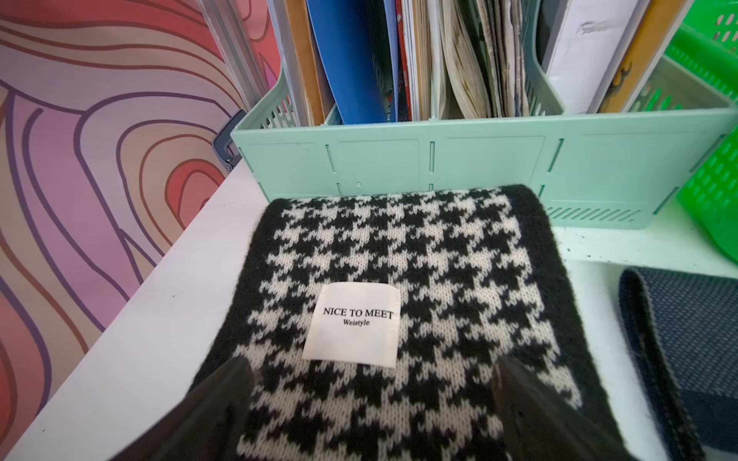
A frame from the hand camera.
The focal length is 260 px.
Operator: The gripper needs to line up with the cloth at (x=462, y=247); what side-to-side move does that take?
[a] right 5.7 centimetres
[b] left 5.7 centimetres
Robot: a
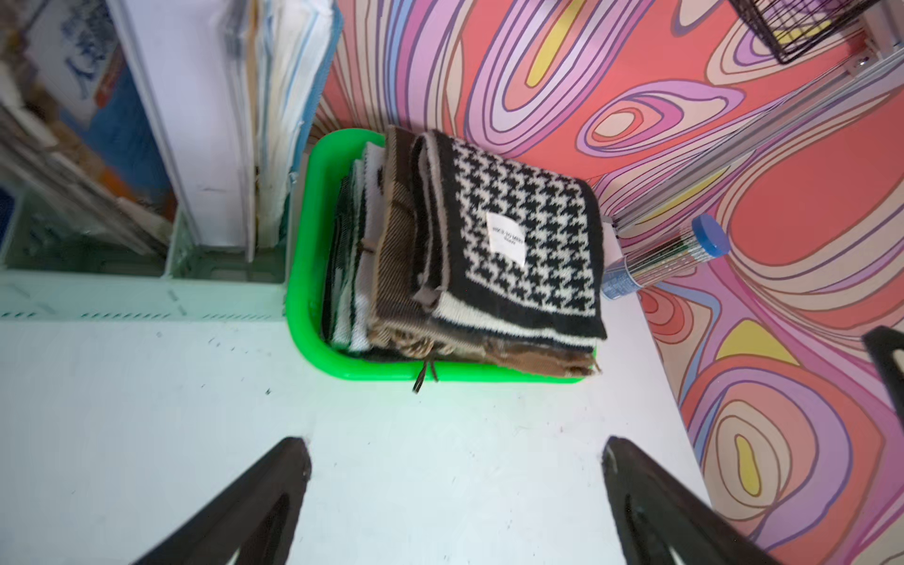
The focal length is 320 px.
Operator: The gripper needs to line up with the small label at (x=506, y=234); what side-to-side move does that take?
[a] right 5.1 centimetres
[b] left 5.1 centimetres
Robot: a
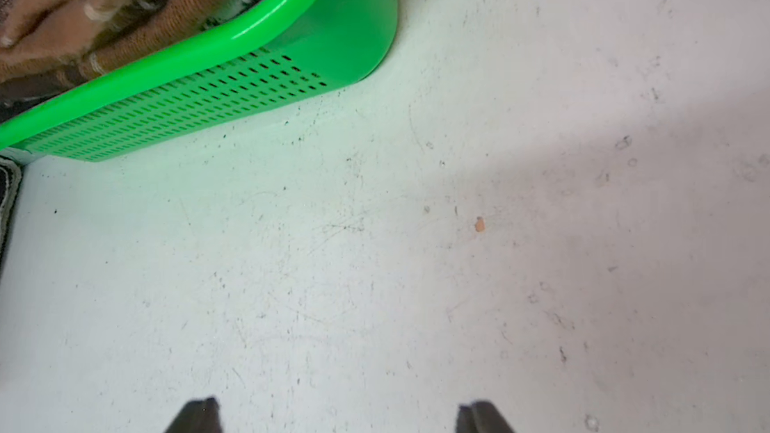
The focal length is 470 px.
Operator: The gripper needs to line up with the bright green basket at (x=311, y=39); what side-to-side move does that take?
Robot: left 1.9 centimetres
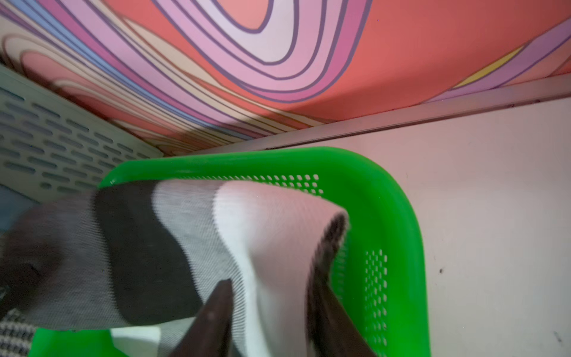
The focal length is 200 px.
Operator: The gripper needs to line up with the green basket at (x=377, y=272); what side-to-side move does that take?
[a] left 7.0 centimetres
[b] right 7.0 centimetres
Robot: b
